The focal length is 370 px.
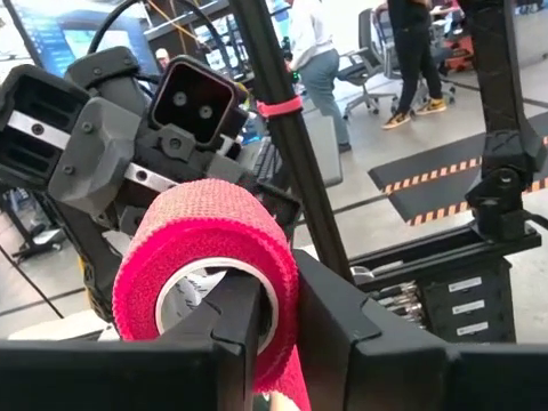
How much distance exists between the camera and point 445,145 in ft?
10.016

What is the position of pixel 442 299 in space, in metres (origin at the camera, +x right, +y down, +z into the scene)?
(0.249, 0.141, 0.570)

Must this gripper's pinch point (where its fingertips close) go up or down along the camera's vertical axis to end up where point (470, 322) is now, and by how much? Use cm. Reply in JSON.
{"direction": "down", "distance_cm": 15.8}

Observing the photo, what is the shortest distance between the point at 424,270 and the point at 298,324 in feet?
1.695

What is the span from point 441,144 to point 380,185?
0.741m

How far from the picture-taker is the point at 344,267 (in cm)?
54.7

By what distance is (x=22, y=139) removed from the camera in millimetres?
192

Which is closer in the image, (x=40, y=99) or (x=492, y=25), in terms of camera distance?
(x=40, y=99)

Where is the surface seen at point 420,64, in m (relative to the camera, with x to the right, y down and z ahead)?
(1.400, -1.356, 3.683)

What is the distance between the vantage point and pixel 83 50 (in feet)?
3.048

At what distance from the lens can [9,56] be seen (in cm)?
378.9

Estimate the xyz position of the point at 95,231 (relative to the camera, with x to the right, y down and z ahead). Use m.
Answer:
(-0.271, 0.039, 0.537)

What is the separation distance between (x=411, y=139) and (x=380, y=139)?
1.054 feet

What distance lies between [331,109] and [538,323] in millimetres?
2551

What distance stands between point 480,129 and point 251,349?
3520 mm

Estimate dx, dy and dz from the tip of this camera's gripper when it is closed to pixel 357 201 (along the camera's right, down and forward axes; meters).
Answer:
(0.584, -0.048, 2.564)

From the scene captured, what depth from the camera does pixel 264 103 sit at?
46.1 centimetres

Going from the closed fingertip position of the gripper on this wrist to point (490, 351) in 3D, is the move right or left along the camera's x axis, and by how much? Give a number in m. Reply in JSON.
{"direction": "right", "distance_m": 0.020}

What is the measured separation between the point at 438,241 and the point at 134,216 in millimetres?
511

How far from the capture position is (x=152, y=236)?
0.083 meters

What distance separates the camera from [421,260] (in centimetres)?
57.3

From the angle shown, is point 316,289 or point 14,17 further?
point 14,17

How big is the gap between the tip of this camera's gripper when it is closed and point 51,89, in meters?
0.170

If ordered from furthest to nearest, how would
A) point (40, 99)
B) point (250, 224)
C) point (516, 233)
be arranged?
point (516, 233) > point (40, 99) > point (250, 224)

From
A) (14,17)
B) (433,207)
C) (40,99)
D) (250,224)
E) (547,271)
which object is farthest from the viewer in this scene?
(433,207)

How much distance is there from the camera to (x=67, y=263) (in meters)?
3.424

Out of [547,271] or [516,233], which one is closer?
[516,233]
